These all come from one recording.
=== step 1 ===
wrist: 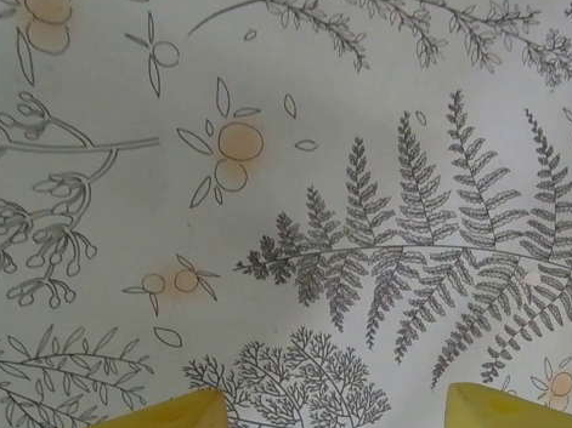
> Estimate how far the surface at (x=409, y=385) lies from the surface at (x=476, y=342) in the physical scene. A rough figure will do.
3 cm
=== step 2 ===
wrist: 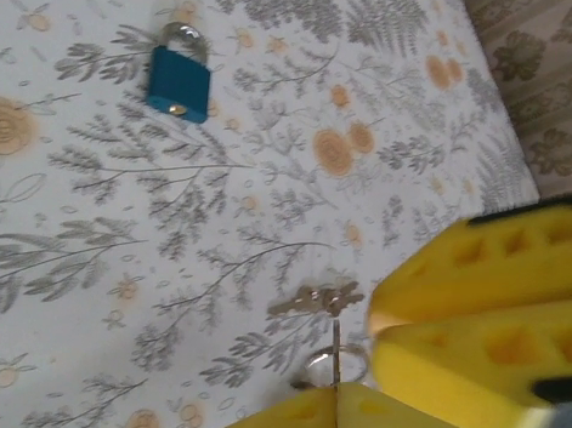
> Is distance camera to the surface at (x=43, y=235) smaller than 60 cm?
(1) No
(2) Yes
2
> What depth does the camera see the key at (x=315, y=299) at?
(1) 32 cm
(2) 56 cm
1
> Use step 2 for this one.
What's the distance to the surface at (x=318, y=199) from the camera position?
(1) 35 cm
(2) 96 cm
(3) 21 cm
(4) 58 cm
1
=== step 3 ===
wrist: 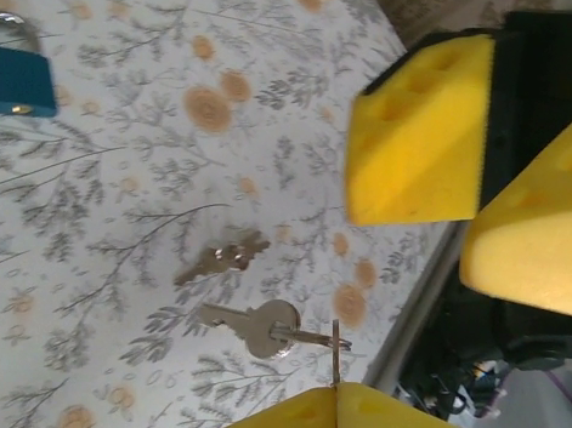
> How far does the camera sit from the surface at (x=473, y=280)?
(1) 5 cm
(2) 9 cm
2
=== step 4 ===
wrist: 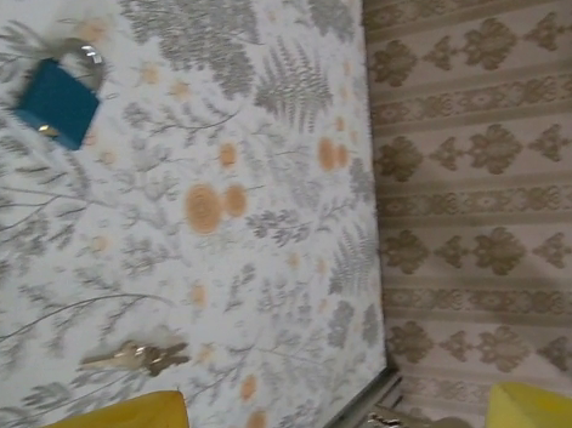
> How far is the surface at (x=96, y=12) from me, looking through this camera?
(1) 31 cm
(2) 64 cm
1
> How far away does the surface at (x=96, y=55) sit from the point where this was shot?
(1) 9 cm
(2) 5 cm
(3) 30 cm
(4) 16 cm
3
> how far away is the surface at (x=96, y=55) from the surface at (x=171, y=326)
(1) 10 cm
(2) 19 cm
2
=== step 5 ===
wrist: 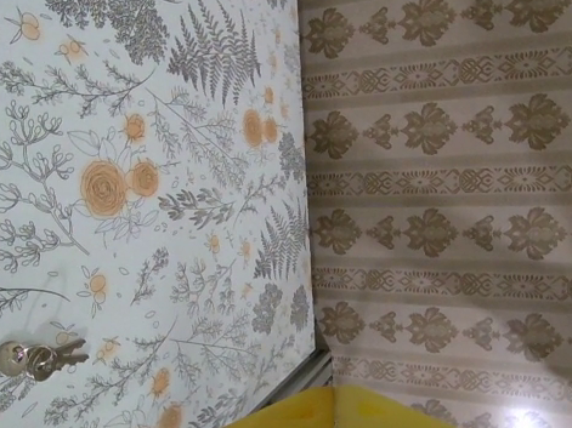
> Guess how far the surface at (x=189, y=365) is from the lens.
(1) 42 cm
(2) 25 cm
1
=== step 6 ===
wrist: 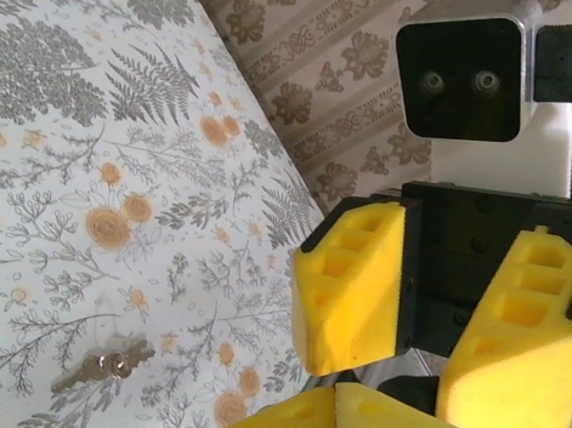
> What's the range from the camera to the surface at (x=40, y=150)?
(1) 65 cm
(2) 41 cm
2
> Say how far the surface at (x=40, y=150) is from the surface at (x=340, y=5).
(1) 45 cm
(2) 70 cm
1
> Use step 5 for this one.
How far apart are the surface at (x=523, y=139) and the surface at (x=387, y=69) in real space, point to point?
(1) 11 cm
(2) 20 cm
2
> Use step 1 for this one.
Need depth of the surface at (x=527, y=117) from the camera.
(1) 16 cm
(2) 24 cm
1
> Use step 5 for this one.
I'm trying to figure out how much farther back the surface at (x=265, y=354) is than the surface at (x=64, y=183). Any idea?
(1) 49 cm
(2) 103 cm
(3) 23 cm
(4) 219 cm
3
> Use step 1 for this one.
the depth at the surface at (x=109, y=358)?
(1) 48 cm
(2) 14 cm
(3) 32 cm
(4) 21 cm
2
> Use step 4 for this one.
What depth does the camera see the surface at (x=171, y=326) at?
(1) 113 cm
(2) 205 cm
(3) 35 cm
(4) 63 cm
3
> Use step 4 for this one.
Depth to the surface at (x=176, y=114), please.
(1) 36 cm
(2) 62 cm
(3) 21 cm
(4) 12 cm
1
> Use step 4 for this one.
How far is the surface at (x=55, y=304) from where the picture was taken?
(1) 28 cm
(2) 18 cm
1
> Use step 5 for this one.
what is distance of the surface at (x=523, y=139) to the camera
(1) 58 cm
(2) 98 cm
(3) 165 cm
1
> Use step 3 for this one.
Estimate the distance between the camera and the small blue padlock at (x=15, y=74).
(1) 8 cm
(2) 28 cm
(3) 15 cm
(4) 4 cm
2
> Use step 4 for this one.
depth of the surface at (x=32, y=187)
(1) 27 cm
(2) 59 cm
1
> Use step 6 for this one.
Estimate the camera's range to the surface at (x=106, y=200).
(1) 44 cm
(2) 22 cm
1
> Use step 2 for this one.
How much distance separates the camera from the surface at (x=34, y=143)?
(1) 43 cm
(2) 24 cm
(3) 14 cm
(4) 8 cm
2
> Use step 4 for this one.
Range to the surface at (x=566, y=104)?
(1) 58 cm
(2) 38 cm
1
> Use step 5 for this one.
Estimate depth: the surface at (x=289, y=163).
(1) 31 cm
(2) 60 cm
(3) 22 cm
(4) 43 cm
2
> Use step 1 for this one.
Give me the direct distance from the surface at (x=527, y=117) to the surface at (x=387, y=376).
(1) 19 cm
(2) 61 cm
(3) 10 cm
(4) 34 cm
3
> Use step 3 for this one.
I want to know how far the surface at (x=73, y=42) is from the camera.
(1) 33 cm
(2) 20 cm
1
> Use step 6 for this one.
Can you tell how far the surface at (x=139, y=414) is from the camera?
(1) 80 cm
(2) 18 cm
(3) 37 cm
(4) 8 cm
3
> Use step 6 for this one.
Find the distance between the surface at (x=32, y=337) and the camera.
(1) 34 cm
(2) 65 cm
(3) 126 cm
1
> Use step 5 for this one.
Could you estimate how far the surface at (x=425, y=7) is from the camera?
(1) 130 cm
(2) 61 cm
2
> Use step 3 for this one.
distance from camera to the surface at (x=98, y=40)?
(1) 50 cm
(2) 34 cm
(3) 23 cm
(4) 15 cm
2
